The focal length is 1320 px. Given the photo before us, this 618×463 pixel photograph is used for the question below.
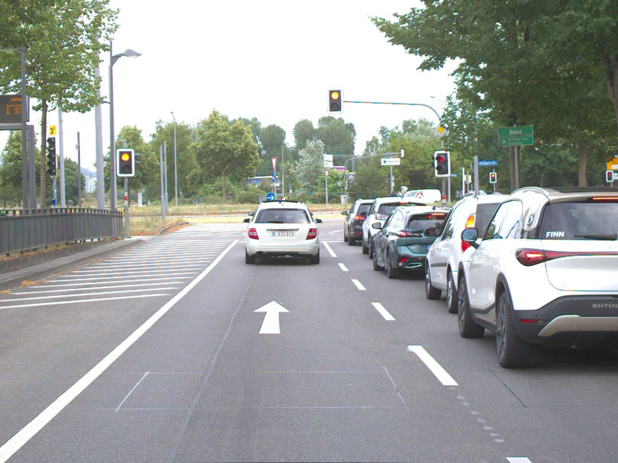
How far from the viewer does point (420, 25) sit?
32.5 meters

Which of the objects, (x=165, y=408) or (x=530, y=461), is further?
(x=165, y=408)

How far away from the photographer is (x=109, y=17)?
32.2 m

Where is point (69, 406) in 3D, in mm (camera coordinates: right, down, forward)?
(-1761, 1275, 9709)

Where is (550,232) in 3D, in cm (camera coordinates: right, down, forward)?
(209, 1, 1150)

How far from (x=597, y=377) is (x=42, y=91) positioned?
22.0m

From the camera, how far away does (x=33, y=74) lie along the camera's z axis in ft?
102

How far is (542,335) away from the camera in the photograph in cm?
1125

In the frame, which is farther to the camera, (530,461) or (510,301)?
(510,301)

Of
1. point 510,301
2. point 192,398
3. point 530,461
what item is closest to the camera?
point 530,461

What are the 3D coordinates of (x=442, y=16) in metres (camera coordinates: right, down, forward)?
(3.30, -5.30, 32.81)

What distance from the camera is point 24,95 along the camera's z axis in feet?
95.8

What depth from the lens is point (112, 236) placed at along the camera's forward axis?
38874 mm

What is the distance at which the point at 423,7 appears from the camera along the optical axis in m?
32.7

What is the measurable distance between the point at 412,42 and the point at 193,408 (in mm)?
23376

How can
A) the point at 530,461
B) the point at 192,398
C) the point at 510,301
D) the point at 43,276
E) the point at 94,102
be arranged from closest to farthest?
the point at 530,461 → the point at 192,398 → the point at 510,301 → the point at 43,276 → the point at 94,102

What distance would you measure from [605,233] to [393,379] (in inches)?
92.6

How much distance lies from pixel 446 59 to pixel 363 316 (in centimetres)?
1658

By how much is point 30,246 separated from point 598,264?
17.5 m

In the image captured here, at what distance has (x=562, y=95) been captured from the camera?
31009 mm

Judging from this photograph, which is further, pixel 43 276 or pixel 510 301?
pixel 43 276

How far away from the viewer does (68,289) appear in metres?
22.1

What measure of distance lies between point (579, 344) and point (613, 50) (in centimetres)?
1233
